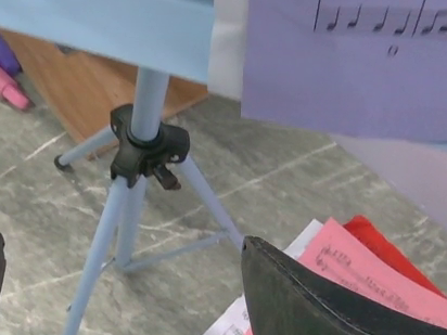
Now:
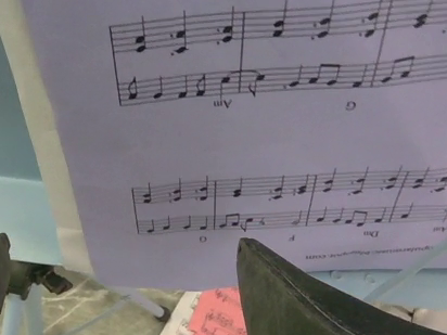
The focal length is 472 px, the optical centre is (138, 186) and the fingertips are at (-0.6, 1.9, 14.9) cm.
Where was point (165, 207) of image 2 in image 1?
out of view
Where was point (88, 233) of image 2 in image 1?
[252, 26]
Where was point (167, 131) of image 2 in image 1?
out of view
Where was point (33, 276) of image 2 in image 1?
[143, 165]
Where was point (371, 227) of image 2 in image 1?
out of view
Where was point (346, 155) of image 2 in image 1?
out of view
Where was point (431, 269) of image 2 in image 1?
out of view
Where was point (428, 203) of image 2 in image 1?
out of view
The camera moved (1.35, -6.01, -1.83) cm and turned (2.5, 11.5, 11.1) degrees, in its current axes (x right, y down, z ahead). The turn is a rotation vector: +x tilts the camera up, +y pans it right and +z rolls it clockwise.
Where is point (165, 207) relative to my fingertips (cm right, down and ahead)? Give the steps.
Same point in image 1: out of view, so can't triangulate
Depth by eye ≈ 15.0 cm
Right of the camera = (x - centre x) · depth / focal length = (165 - 138) · 15.0 / 472 = 0.9 cm
Down from the camera = (y - centre y) · depth / focal length = (207 - 186) · 15.0 / 472 = 0.7 cm
From the fingertips = (right, down, depth) - fingertips = (0.9, 0.7, 15.0) - (-0.6, 1.9, 14.9) = (1.5, -1.2, 0.1) cm
Would closing now pinch that exact spot? maybe
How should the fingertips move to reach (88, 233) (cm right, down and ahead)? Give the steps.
Same point in image 1: (252, 26)
Lens distortion: small
Corrected for the turn = (252, 26) rotated by (-2.5, -11.5, -11.1) degrees = (125, 42)
Disparity in y = 42 - 233 = -191 px
Pixels from centre = 42 - 186 = -144 px
Depth = (focal length · move down - pixels from centre · move ahead) / disparity = (472 · (-6.01) - (-144) · (-1.83)) / (-191) = (-2836.72 - 263.52) / (-191) = -3100.24 / (-191) = 16.2 cm
Right of the camera = (x - centre x) · depth / focal length = (88 - 138) · 16.2 / 472 = -1.7 cm
Down from the camera = (y - centre y) · depth / focal length = (233 - 186) · 16.2 / 472 = 1.6 cm
From the fingertips = (right, down, depth) - fingertips = (-1.7, 1.6, 16.2) - (-0.6, 1.9, 14.9) = (-1.1, -0.3, 1.3) cm
Would closing now pinch that exact spot? maybe
